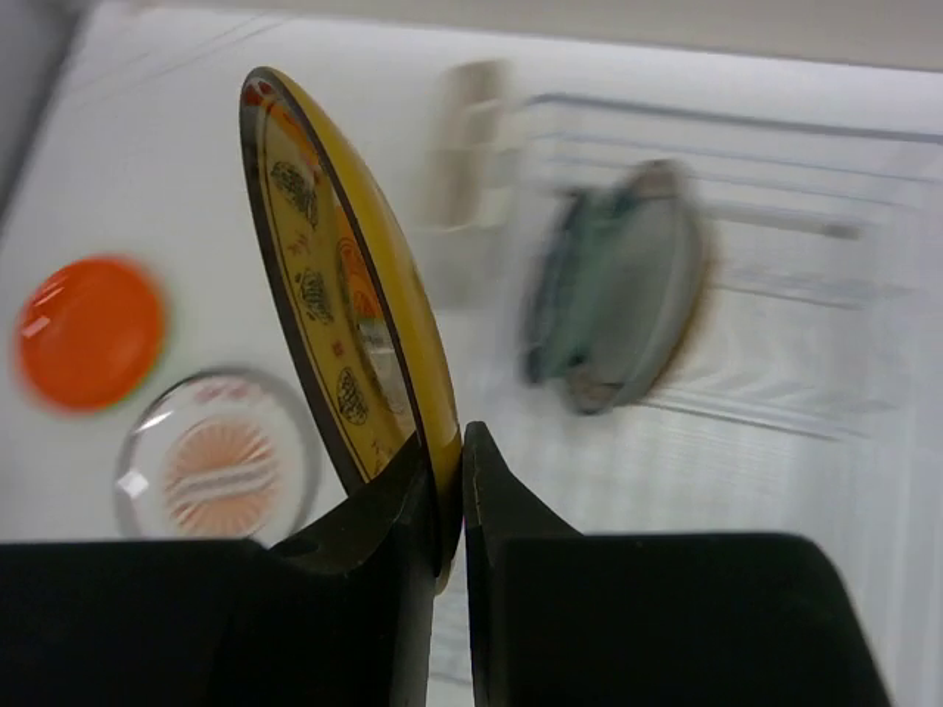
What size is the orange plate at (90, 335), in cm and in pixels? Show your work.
Real span: about 14.6 cm
Opposite edges: (35, 388), (146, 277)
Span in pixels = sqrt((146 - 35)^2 + (388 - 277)^2) = 157 px
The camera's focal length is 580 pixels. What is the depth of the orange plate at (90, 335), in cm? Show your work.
Depth = focal length * real span / span in pixels = 580 * 14.6 / 157 = 53.9 cm
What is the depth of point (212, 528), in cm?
48.7
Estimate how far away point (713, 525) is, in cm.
44.5
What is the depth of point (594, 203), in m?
0.422
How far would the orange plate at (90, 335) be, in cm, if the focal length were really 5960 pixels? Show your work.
Depth = focal length * real span / span in pixels = 5960 * 14.6 / 157 = 554.2 cm
